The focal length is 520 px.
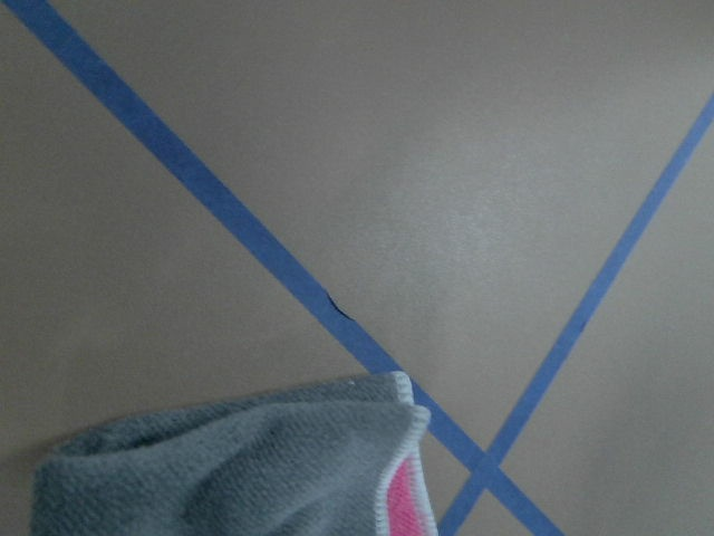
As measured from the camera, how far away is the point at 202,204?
6.88 inches

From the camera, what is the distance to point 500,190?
228 millimetres

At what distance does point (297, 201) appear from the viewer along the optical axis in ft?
0.62

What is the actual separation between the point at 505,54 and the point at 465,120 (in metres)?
0.04

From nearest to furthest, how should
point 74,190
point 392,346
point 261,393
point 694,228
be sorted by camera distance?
point 74,190 → point 261,393 → point 392,346 → point 694,228

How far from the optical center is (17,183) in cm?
15.3

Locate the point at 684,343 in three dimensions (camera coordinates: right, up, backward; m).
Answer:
(0.175, -0.039, -0.275)

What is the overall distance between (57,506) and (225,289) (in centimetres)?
7.7

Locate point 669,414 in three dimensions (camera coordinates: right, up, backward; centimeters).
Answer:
(16.2, -7.5, -26.7)

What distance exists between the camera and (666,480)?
0.865ft

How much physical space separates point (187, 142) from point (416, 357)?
0.382ft

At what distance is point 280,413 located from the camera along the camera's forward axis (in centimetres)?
16.4

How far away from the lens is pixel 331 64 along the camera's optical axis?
198 millimetres

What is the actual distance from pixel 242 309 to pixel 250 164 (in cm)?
5.1

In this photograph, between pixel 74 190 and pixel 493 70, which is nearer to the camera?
pixel 74 190

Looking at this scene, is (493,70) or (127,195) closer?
(127,195)

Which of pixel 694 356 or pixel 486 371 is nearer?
pixel 486 371

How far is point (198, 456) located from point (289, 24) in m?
0.15

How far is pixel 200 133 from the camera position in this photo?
176mm

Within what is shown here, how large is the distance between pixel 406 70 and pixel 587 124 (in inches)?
4.02

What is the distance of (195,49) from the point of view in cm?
17.6

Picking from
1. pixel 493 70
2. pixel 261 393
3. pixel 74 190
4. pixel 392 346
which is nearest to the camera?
pixel 74 190

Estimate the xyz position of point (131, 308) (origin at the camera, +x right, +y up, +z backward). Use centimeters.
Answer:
(-7.1, -1.2, -16.4)
